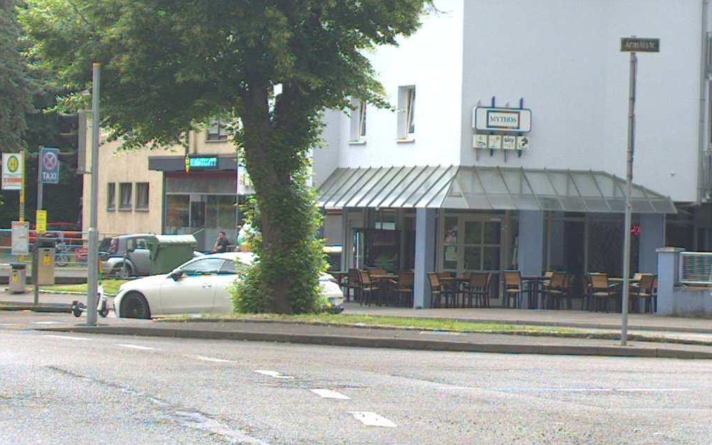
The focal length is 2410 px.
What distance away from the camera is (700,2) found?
58110 mm

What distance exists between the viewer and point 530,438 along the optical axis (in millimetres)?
17930

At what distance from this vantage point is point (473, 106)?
56.8m

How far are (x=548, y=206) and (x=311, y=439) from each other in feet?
133

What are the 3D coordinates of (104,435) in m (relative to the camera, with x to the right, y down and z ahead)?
(-1.80, 1.51, 17.27)

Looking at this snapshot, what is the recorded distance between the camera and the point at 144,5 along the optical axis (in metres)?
38.7

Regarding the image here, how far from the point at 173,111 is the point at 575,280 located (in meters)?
18.4

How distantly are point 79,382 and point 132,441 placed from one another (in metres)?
6.01

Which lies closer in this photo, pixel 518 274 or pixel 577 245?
pixel 518 274

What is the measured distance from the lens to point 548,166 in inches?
2251

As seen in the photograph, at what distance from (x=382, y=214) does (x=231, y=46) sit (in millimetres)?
27877

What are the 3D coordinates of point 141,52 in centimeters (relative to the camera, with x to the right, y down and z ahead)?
(-342, -270, 3860)

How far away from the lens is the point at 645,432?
1871cm

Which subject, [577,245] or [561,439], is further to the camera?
[577,245]

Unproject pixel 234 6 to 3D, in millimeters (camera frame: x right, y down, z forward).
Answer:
(-1876, -3307, 37333)

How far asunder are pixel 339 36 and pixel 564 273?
1735 centimetres

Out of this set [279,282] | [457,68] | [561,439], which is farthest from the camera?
[457,68]

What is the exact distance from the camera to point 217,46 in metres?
39.2

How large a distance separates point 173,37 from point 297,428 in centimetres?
2030

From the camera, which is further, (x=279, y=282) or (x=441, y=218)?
(x=441, y=218)

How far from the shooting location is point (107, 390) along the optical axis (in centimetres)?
2171

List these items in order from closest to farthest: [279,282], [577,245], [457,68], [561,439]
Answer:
[561,439] → [279,282] → [457,68] → [577,245]

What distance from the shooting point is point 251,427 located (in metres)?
18.1
